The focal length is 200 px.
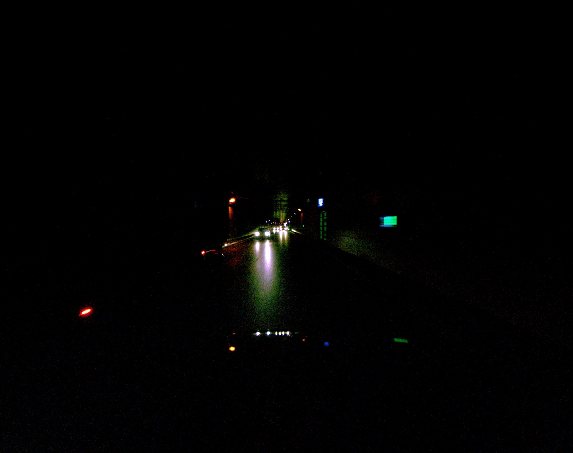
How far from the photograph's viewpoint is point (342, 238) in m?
10.0

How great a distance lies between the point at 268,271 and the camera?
7511 mm

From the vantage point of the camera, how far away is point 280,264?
8764 millimetres

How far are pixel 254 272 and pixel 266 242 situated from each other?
13584 mm

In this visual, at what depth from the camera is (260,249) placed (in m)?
14.6

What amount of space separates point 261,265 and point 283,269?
1316mm

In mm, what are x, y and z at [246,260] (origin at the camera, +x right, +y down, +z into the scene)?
(-2017, 1580, 9928)

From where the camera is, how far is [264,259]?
10302 mm

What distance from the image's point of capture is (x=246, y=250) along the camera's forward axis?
14485 millimetres

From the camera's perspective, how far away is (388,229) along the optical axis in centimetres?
559

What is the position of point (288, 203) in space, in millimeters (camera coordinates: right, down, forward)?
(78, -3293, 26635)

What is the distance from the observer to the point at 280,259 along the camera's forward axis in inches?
395

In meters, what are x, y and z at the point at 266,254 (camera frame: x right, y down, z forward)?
(-1.29, 1.53, 12.19)

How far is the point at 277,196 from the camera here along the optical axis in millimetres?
19821
